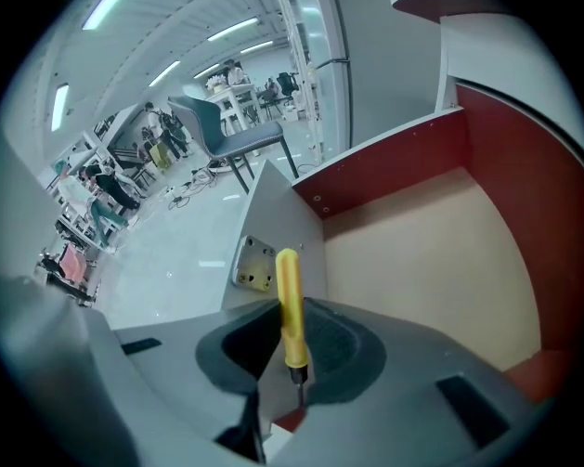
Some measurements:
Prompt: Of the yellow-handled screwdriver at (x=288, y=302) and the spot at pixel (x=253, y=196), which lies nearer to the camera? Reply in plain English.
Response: Going with the yellow-handled screwdriver at (x=288, y=302).

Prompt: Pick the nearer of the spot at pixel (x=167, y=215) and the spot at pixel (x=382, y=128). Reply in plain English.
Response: Pretty sure it's the spot at pixel (x=382, y=128).

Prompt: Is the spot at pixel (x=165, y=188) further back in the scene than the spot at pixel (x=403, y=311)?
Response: Yep.

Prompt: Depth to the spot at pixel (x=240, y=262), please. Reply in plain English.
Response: It's 9.8 cm away.

